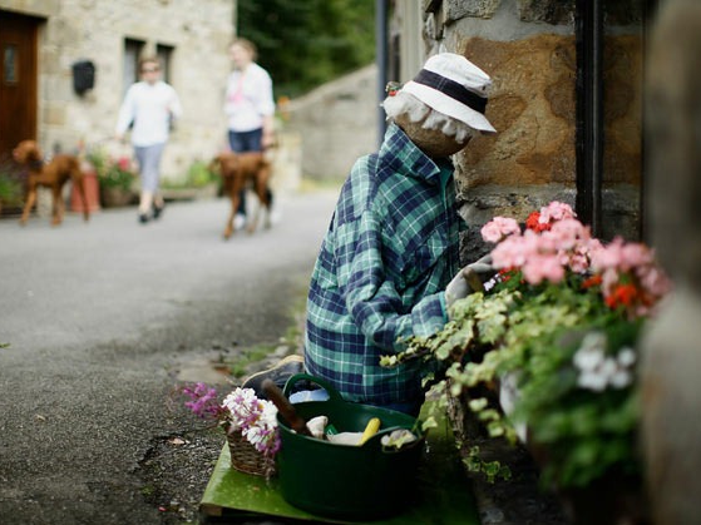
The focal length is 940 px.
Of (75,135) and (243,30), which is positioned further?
(243,30)

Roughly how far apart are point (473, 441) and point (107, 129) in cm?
1266

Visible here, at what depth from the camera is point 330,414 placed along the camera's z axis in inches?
116

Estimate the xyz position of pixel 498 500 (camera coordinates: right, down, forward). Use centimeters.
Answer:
(44, 71, 280)

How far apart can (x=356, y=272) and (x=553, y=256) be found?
2.25 ft

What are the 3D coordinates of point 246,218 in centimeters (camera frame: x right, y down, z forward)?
(-124, -52, 1129)

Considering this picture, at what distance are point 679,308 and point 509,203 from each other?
6.00ft

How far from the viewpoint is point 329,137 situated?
23.8 m

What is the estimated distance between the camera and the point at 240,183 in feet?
34.4

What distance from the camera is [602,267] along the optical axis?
2087 mm

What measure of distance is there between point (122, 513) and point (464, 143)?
1.55 m

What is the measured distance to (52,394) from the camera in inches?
163

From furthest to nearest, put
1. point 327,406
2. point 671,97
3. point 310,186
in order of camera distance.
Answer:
point 310,186
point 327,406
point 671,97

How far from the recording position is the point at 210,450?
11.7 ft

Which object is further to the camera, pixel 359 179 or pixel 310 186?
pixel 310 186

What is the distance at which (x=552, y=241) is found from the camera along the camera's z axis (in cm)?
227

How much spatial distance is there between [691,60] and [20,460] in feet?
8.82

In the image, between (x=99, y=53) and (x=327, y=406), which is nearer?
(x=327, y=406)

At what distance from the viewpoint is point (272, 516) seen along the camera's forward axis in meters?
2.73

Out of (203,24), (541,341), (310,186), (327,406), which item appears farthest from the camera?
(310,186)

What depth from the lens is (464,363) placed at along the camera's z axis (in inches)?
112

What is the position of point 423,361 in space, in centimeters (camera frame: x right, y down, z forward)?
(22, 30, 289)

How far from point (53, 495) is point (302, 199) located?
1462cm
